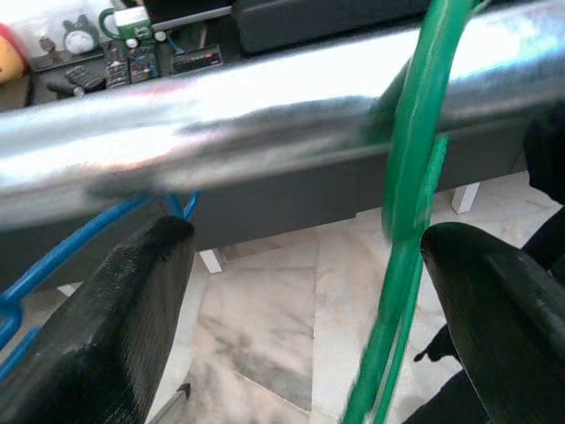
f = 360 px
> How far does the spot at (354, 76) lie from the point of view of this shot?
It's 8.2 centimeters away.
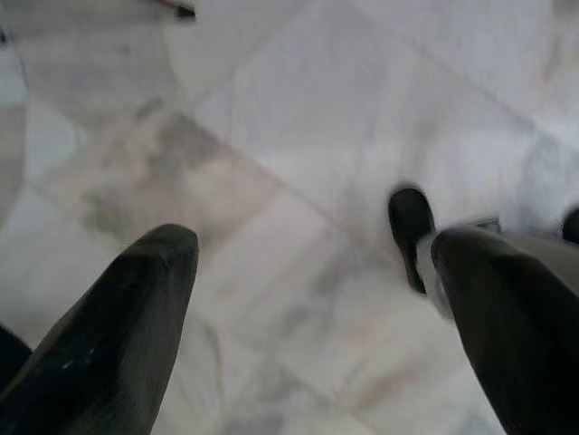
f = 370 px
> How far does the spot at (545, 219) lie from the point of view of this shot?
It's 60.4 centimeters away.
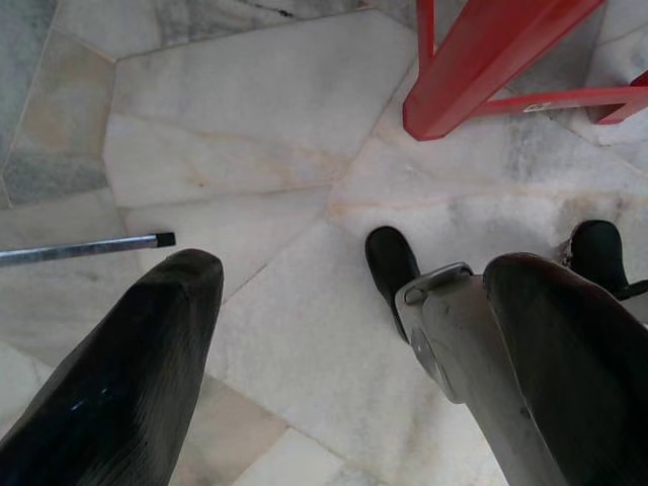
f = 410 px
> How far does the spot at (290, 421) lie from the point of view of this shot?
It's 66.2 centimeters away.
